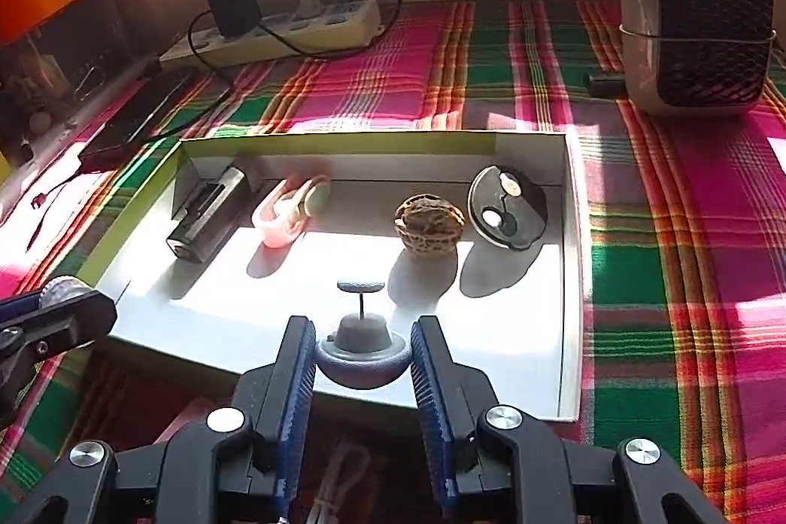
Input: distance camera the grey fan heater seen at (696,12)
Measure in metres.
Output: 0.200m
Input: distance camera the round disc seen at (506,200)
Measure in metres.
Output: 0.213m
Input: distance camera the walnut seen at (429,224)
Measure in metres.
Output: 0.208m
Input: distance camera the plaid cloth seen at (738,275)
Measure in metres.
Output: 0.168m
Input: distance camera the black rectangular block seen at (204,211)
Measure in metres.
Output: 0.254m
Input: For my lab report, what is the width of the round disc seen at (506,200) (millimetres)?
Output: 43mm
